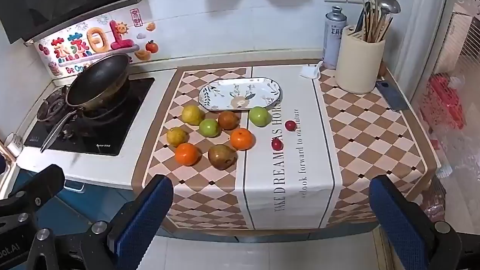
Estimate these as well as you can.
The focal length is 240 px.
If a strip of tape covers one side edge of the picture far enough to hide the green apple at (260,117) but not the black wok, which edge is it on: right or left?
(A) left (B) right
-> B
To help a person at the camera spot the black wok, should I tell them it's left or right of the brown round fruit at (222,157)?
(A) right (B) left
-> B
